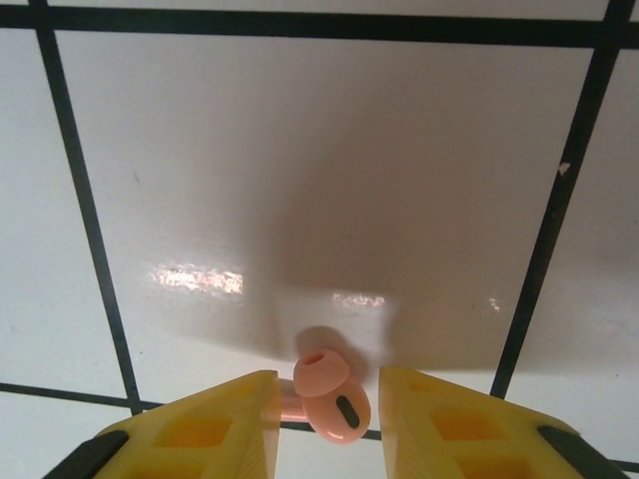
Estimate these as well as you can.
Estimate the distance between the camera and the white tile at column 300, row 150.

It's about 7.8 cm away.

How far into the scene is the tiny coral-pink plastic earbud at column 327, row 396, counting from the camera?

About 9.0 cm from the camera.

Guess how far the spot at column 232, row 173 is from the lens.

Looks like 8.1 cm.

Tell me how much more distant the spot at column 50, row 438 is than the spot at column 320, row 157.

Something like 5.2 cm.

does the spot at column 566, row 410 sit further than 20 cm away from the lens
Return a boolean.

False

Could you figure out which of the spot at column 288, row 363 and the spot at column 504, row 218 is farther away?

The spot at column 288, row 363 is more distant.

